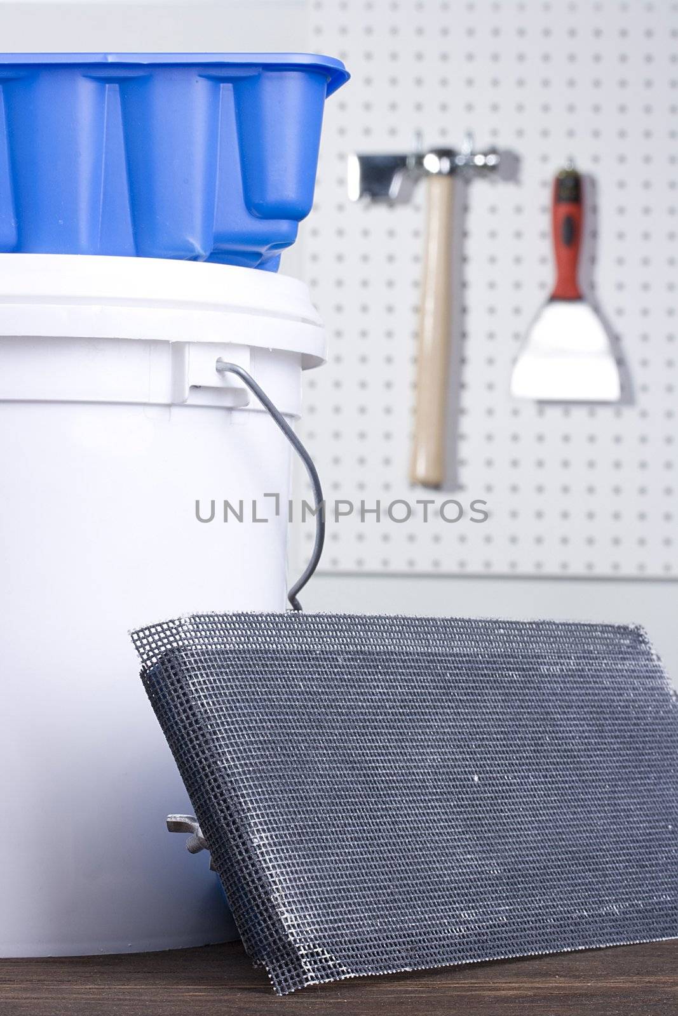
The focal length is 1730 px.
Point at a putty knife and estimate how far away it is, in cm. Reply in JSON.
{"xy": [566, 320], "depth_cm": 162.6}
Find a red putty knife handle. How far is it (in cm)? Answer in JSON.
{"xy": [567, 233], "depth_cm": 161.3}
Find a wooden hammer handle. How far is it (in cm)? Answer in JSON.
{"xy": [434, 336], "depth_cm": 162.6}
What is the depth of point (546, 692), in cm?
93.6
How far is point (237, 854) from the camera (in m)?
0.861
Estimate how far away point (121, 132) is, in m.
0.946
